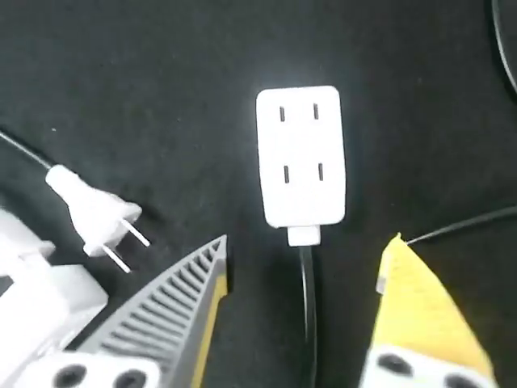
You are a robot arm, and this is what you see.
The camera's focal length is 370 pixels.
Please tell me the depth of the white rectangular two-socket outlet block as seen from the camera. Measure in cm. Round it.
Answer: 13 cm from the camera.
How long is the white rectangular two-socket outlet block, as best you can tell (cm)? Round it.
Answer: Best guess, 6 cm.
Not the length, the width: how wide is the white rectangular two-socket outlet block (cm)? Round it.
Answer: Around 3 cm across.
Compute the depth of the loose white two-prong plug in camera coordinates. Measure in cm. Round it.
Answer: Approximately 13 cm.
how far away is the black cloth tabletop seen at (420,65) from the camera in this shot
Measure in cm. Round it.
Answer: Estimated at 15 cm.
